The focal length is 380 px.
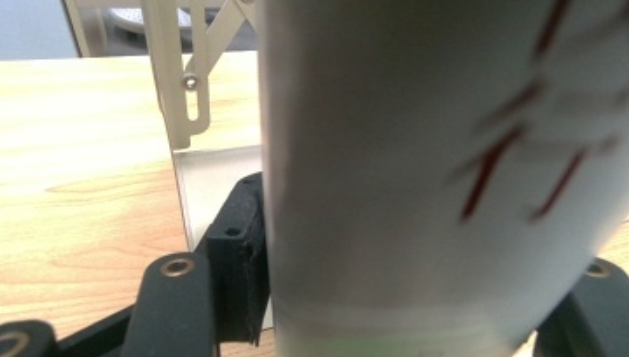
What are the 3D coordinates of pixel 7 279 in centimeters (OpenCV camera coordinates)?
(-13.9, 4.6, 17.2)

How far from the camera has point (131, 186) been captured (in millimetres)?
225

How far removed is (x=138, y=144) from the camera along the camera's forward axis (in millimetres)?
257

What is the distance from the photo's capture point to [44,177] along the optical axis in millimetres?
223

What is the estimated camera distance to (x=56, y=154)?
23.9 cm

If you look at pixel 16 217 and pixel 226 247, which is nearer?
pixel 226 247

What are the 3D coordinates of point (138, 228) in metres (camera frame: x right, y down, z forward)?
(-0.093, 0.026, 0.202)

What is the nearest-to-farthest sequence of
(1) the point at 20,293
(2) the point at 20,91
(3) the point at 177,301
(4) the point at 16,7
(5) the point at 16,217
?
(3) the point at 177,301 → (1) the point at 20,293 → (5) the point at 16,217 → (2) the point at 20,91 → (4) the point at 16,7

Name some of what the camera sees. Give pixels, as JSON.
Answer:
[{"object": "white book", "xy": [435, 188]}]

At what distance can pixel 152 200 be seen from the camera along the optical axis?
21.9 cm

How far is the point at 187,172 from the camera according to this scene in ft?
0.783

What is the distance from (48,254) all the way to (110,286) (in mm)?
38

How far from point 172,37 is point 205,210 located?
3.71 inches

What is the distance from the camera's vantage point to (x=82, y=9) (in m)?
1.212

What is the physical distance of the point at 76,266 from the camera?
0.591 ft

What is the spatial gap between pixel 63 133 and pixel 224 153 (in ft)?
0.359

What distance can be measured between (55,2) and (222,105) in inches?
44.40

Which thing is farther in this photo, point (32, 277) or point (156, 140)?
point (156, 140)
